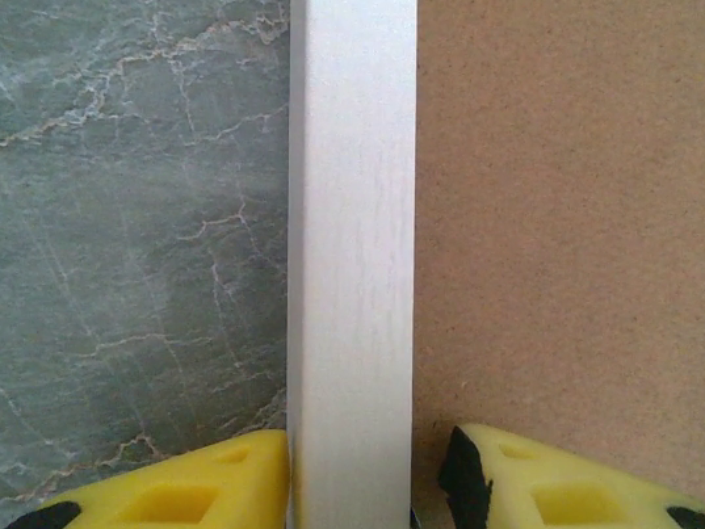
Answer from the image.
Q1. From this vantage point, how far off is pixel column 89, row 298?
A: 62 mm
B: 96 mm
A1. B

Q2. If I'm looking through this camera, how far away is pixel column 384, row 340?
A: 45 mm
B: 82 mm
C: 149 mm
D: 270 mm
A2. B

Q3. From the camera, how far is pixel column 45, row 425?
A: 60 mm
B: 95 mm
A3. B

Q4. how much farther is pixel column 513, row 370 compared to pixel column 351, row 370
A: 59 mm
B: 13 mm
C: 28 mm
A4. C

